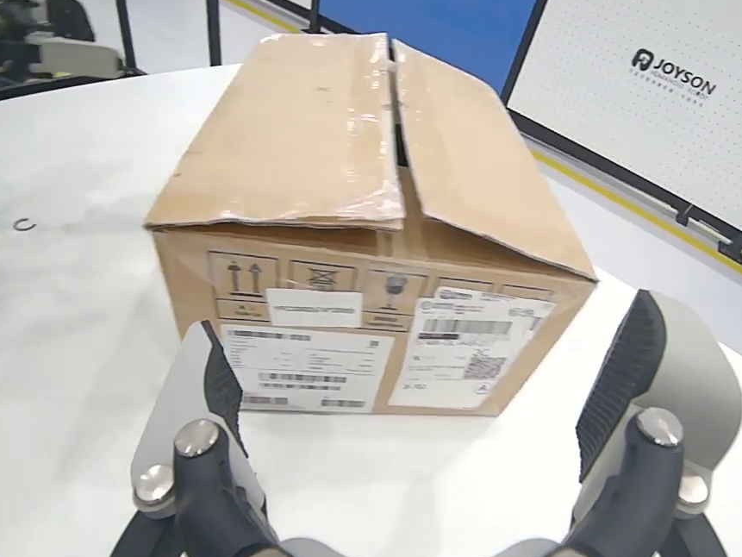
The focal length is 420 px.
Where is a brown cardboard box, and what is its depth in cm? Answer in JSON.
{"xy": [349, 280], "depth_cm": 22.4}
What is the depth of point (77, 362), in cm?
29.8
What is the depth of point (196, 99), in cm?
60.7
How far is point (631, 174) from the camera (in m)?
2.31
